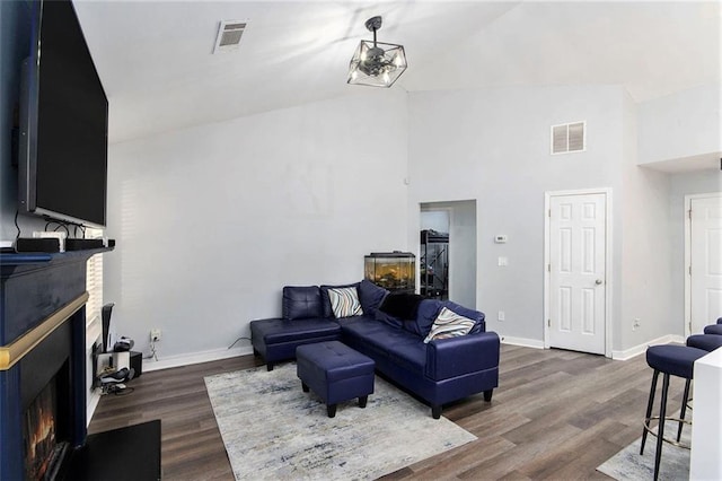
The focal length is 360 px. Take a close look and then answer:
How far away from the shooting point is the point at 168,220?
4160 mm

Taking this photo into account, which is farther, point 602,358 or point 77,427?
point 602,358

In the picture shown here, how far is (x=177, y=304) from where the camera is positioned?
4.20m

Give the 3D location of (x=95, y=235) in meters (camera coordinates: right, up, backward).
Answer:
(-2.29, 0.04, -3.09)

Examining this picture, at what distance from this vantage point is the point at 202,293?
434 centimetres

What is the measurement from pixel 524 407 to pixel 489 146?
3513 mm

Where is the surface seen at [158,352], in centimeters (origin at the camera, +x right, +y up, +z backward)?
(-231, -128, -409)

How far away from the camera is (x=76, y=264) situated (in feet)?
6.84

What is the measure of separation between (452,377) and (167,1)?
3.08m

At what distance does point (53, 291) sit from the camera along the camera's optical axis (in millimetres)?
1631

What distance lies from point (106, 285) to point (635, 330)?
20.8ft

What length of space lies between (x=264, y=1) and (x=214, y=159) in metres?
2.78

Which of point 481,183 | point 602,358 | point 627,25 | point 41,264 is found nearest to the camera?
point 41,264

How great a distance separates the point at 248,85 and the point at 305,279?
2.62 metres

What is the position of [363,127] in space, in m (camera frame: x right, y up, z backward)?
(0.04, 1.76, -5.55)

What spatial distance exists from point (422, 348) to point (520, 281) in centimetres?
238

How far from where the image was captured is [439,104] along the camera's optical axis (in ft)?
18.2

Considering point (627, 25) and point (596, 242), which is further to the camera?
point (596, 242)

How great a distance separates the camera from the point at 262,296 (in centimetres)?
469

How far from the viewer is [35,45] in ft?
3.77

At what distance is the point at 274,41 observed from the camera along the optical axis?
8.30ft

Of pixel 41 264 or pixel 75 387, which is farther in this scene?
pixel 75 387

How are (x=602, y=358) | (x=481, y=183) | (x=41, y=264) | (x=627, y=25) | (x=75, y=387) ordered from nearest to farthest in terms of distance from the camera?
(x=41, y=264)
(x=75, y=387)
(x=627, y=25)
(x=602, y=358)
(x=481, y=183)
